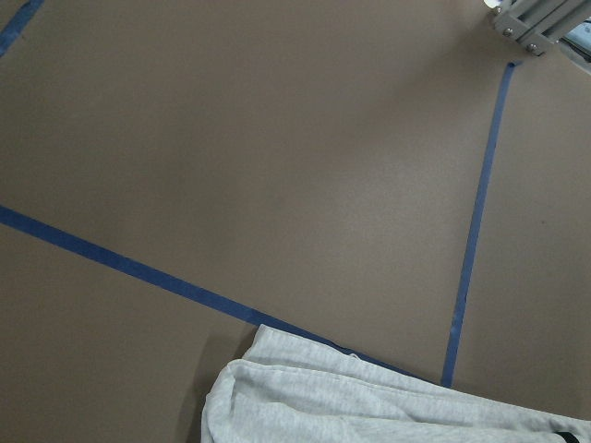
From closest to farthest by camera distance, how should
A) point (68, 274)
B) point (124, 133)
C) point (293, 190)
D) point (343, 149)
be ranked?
point (68, 274)
point (124, 133)
point (293, 190)
point (343, 149)

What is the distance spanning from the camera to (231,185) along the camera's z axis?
321mm

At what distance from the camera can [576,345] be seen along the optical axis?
1.266ft

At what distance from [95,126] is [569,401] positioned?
0.441m

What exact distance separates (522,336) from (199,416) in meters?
0.274

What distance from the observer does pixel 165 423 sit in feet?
0.881

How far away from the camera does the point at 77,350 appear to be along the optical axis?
0.864 feet

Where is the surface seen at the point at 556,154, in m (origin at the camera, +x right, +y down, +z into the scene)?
(0.268, -0.072, 0.440)

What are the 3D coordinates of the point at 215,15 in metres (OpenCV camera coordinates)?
(-0.066, -0.172, 0.354)

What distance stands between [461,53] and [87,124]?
0.355m

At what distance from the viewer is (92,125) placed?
0.300 m

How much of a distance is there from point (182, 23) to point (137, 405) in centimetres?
28.3

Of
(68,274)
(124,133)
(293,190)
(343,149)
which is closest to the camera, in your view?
(68,274)

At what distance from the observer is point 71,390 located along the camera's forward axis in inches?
10.12

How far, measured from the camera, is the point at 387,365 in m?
0.325

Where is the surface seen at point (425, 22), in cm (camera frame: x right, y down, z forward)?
(12.9, -20.1, 42.8)

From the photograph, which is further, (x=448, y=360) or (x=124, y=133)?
(x=448, y=360)

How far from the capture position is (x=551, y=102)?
1.504ft

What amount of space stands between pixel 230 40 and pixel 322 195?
14.9 cm

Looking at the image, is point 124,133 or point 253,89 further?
point 253,89

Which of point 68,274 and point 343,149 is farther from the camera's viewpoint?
point 343,149

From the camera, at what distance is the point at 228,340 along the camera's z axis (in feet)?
0.963

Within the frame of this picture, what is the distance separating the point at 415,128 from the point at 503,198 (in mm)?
108
